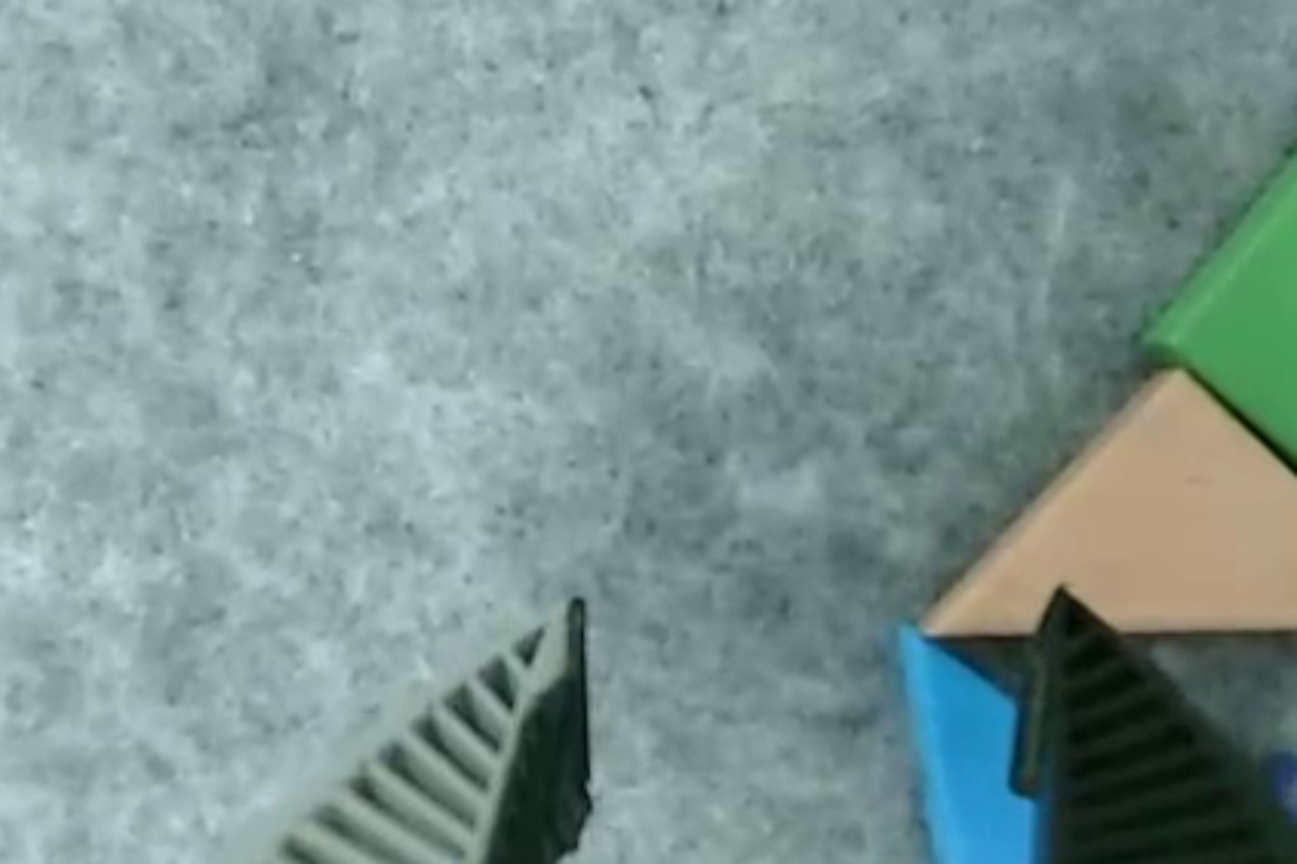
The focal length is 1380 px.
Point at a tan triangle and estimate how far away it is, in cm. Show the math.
Location: (1184, 539)
Edge pixels: (1174, 370), (1180, 631)
Size in pixels = sqrt((1180 - 1174)^2 + (631 - 370)^2) = 261 px
True size ≈ 2.4 cm
Depth = focal length * true size / size in pixels = 1380 * 2.4 / 261 = 12.7 cm
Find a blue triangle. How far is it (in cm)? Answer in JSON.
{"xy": [963, 853], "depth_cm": 13.2}
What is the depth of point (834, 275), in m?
0.135
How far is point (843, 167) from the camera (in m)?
0.135
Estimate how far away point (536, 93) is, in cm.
13.5
